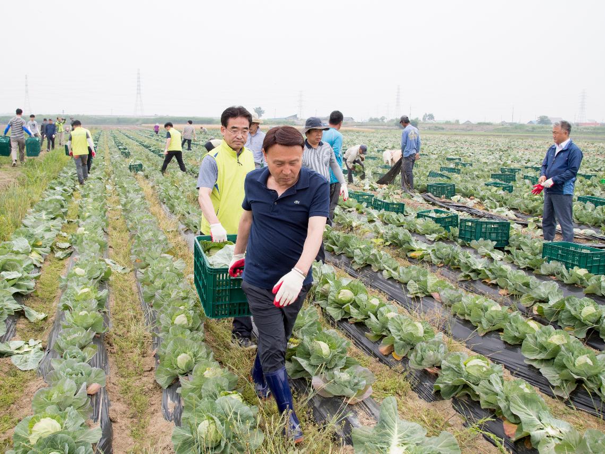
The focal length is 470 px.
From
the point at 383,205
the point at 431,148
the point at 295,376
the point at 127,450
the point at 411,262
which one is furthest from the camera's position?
the point at 431,148

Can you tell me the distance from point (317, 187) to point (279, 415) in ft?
4.71

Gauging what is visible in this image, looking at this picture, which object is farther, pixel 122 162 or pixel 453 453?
pixel 122 162

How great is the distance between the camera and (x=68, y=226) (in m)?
8.26

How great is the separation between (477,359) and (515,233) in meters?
4.23

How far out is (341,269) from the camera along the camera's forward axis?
240 inches

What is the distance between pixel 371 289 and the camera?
5.41m

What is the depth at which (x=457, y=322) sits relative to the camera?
444 cm

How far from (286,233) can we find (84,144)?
10217 mm

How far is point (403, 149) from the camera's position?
447 inches

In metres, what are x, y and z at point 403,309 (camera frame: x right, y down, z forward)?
(1.03, 0.85, 4.79)

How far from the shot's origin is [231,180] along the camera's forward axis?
12.6 feet

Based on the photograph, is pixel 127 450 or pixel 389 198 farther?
pixel 389 198

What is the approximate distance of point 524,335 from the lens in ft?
12.8

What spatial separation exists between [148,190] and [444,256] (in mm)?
8407

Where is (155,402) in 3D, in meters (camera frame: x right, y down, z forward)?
(-1.06, 1.25, 3.35)

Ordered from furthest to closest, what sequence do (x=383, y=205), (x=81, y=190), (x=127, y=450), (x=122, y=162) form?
(x=122, y=162)
(x=81, y=190)
(x=383, y=205)
(x=127, y=450)

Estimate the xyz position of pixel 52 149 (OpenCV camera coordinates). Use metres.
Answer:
(-12.17, -3.78, 22.81)

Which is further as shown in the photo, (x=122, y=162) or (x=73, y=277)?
(x=122, y=162)

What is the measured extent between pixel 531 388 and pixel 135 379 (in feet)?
9.36

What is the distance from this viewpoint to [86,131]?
11.2 metres

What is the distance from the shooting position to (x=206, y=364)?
3.12 metres

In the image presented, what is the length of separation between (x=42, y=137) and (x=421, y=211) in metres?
22.6
